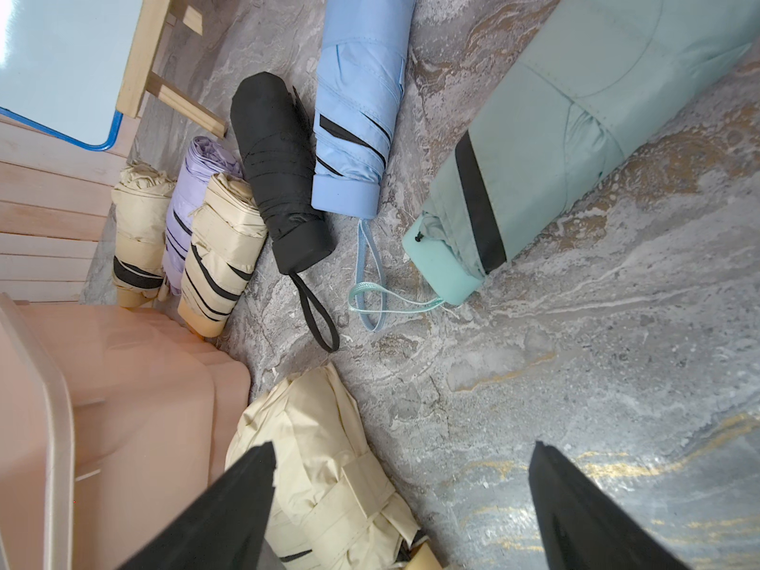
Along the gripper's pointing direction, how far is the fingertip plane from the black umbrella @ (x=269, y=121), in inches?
Approximately 8.6 inches
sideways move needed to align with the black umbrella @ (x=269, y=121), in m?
Left 0.111 metres
